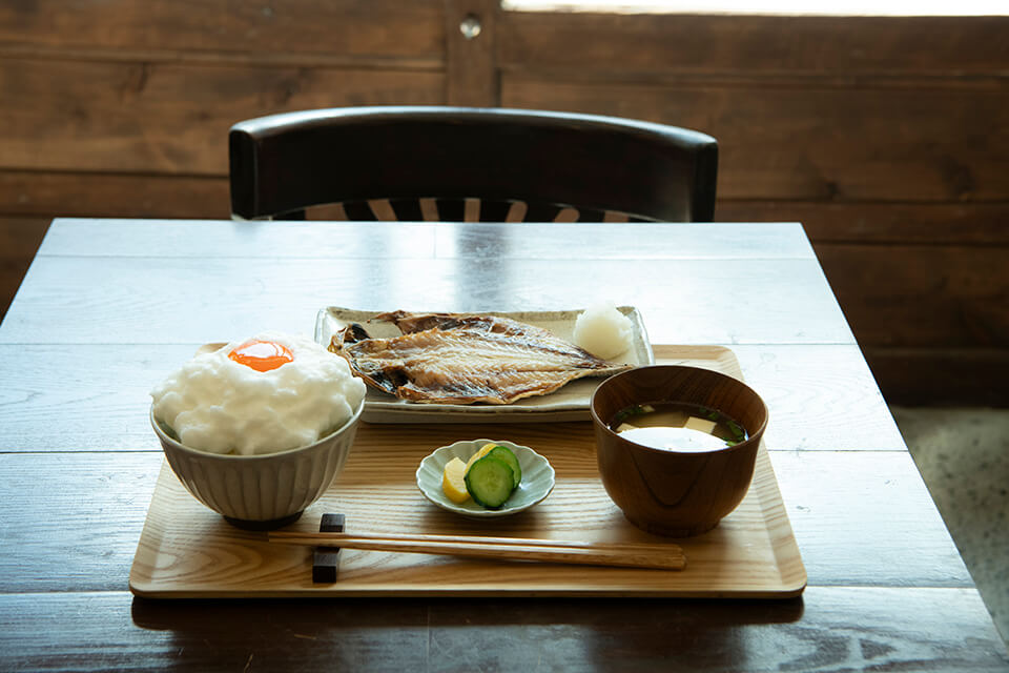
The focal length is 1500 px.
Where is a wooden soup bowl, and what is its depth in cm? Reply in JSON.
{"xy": [673, 472], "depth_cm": 82.1}
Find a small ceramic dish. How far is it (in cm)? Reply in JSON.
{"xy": [464, 451], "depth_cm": 91.7}
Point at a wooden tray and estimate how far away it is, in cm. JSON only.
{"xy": [397, 504], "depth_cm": 88.4}
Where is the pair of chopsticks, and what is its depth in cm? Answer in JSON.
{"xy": [501, 547], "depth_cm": 83.4}
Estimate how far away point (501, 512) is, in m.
0.856
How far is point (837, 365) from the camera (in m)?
1.053
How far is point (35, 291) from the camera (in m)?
1.149
